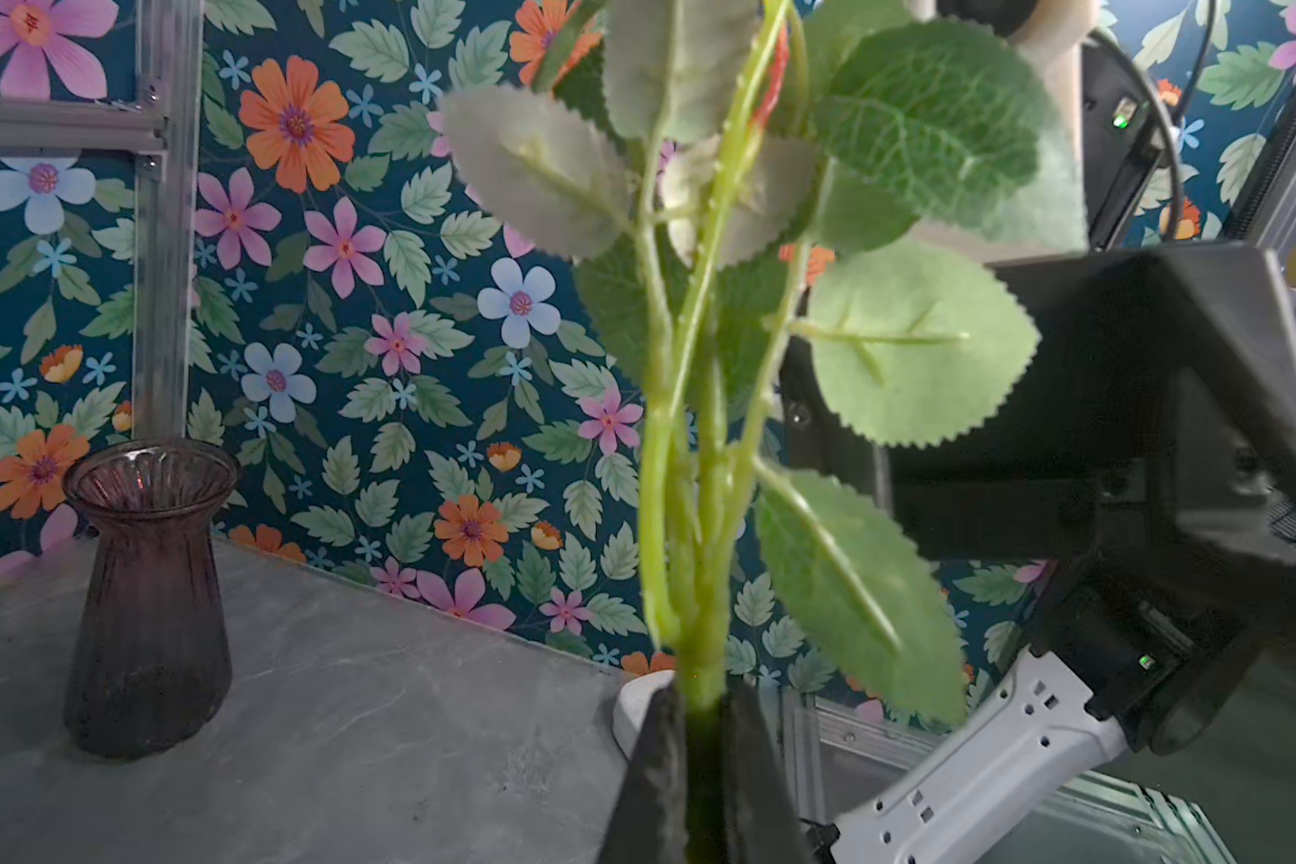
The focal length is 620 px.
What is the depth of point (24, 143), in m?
0.49
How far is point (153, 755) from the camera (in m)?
0.49
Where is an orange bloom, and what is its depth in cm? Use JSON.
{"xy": [294, 113], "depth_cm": 61.7}
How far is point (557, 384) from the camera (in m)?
0.68
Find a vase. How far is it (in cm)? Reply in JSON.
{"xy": [152, 489], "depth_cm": 46.4}
